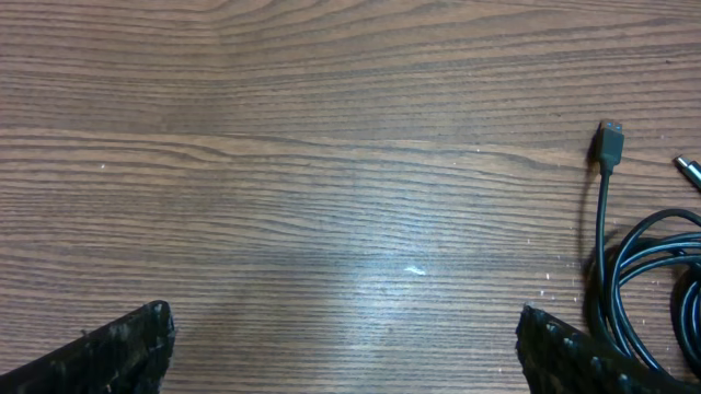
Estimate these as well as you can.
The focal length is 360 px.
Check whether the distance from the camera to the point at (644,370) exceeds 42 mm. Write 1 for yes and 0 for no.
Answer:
1
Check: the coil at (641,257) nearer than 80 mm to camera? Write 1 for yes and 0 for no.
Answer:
0
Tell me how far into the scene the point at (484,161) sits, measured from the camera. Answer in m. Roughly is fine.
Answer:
0.23 m.
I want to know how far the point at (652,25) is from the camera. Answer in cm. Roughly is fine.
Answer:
28 cm.
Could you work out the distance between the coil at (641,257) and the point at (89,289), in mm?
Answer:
311 mm.
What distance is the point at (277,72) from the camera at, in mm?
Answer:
240 mm.
